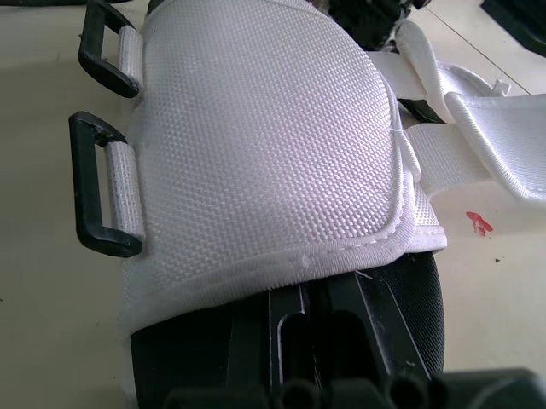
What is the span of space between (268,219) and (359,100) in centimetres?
4.7

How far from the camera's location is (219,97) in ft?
0.282

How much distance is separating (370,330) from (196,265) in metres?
0.036

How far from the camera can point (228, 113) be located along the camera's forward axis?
3.26 inches

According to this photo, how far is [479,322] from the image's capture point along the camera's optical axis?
0.114 metres

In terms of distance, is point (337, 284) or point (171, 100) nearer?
point (337, 284)

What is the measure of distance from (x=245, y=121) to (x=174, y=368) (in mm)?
60

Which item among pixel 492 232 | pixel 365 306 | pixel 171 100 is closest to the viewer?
pixel 365 306

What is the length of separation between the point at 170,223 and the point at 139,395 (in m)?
0.040

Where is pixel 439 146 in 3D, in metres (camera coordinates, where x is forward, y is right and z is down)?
(0.135, 0.067, -0.025)

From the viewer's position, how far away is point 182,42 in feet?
0.313

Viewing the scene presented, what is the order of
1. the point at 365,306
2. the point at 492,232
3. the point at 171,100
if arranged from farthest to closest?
the point at 492,232 → the point at 171,100 → the point at 365,306

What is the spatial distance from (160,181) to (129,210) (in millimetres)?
10

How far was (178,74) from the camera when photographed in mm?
91

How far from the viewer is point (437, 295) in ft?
0.316

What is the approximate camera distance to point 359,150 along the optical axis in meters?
0.080

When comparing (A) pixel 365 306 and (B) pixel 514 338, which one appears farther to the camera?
(B) pixel 514 338

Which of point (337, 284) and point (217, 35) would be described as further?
point (217, 35)

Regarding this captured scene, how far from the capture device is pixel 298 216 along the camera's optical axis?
67 mm

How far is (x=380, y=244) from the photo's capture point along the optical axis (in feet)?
0.228

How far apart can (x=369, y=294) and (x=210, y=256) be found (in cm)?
3.3

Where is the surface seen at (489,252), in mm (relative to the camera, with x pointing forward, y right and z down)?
(135, 88, 18)

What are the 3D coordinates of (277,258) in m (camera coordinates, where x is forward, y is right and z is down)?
(0.064, 0.000, 0.010)
